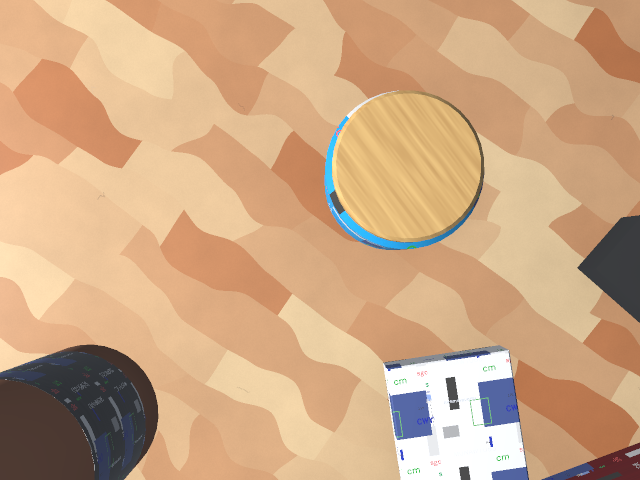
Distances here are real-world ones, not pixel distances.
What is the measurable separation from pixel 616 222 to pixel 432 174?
6.75 inches

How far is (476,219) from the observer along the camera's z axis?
0.551 metres

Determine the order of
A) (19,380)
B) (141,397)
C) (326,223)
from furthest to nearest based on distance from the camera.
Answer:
(326,223)
(141,397)
(19,380)

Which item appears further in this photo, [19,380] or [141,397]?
[141,397]

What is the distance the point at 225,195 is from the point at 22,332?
0.155m

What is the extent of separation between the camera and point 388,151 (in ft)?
1.451

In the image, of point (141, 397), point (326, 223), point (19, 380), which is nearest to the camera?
point (19, 380)

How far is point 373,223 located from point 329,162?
0.143ft

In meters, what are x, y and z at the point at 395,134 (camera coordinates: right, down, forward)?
(0.038, -0.054, 0.442)

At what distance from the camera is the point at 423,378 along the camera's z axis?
51.9 centimetres

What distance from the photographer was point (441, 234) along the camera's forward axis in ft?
1.455

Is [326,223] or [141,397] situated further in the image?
[326,223]

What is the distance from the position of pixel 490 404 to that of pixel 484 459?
0.033 m

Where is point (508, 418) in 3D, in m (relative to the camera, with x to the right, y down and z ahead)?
(0.113, 0.107, 0.518)

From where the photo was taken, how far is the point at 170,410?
54.8 cm

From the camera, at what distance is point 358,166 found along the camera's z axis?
0.442 m

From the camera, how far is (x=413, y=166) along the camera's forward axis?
0.442 metres

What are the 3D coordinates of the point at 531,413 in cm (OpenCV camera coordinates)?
(13.4, 11.0, 54.8)

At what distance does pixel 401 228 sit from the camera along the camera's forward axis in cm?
44.2

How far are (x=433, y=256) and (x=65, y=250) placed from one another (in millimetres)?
233

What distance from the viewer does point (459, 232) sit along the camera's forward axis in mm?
550

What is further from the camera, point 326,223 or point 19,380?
point 326,223

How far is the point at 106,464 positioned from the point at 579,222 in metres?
0.322
